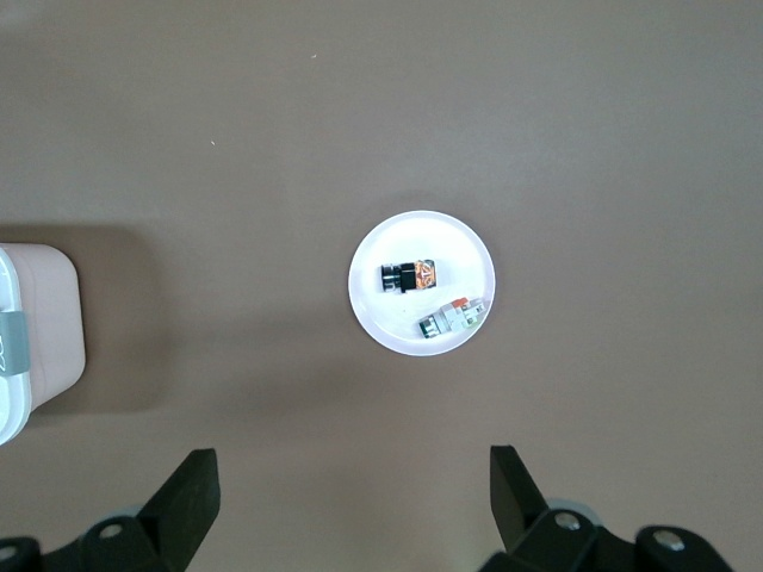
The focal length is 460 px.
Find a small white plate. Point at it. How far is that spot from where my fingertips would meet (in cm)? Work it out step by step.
Where the fingertips would meet: pixel (353, 455), depth ≈ 16.4 cm
Small white plate: pixel (417, 235), depth ≈ 59.4 cm
Ahead = object depth − fingertip depth = 59.4 − 16.4 = 43.0 cm
Right of the fingertips ≈ 5.4 cm
Down from the fingertips ≈ -12.7 cm
Distance = √(ahead² + right² + down²) = √(43.0² + 5.4² + (-12.7)²) = 45.2 cm
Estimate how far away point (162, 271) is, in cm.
60.8
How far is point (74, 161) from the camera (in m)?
0.593
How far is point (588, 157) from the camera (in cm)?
57.7
